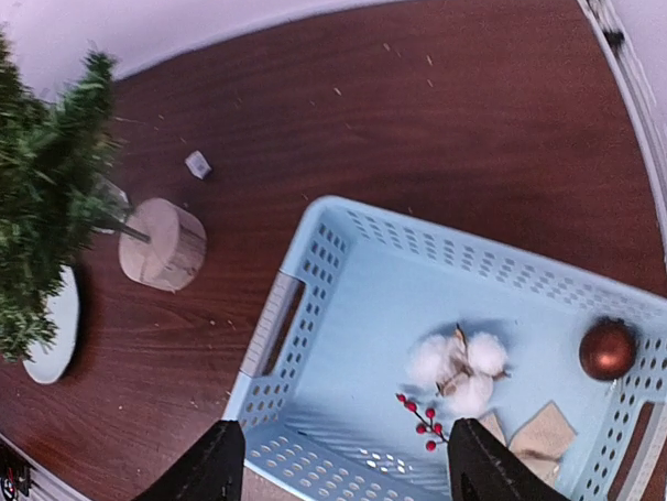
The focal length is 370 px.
Based on this photo, what's the distance between the red berry twig at <423, 420> and the point at <157, 214>, in centimetres? Roughly 32.8 cm.
Ranking the cotton sprig and the point at <373, 91> by distance from the camera, which comes out farther? The point at <373, 91>.
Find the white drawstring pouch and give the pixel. Not visible.
Estimate, in the real 3D scene, the distance from the point at <390, 164> to the point at <293, 197>. Use centimetres. Roughly 10.4 cm.
